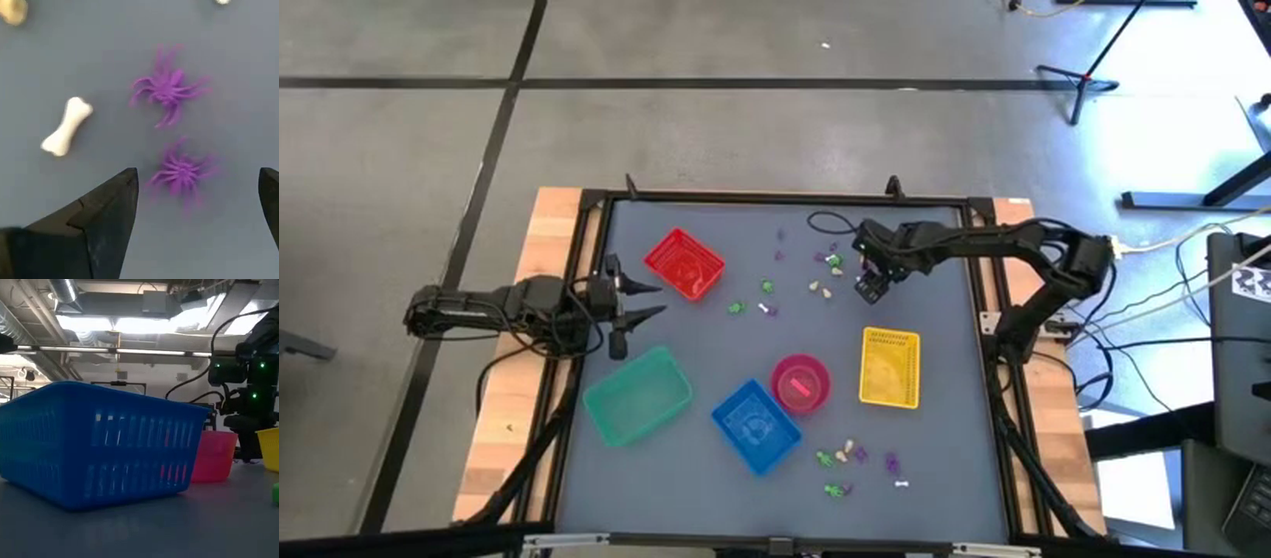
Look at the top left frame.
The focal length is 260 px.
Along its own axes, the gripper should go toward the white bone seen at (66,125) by 6 centimetres to the left and 2 centimetres up.
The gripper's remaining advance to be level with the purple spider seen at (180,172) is 1 centimetre.
